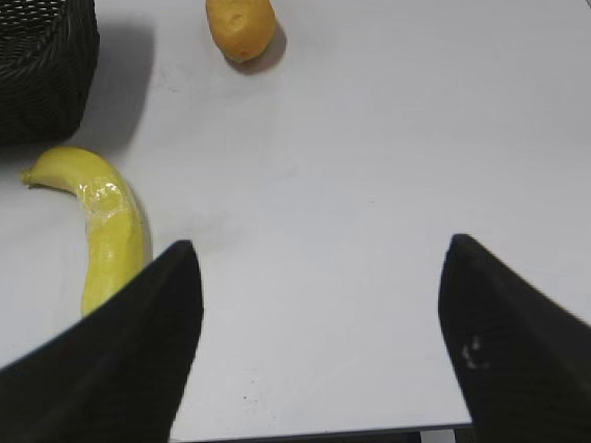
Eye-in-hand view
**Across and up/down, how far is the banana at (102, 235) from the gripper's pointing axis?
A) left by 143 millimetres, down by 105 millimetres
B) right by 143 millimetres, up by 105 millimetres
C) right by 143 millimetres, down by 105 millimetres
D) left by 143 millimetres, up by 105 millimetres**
A

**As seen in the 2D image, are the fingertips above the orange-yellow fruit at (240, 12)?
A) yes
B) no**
B

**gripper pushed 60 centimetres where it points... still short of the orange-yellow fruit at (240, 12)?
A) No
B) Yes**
A

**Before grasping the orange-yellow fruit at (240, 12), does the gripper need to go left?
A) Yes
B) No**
A

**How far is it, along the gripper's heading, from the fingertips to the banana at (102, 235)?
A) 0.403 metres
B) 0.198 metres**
B

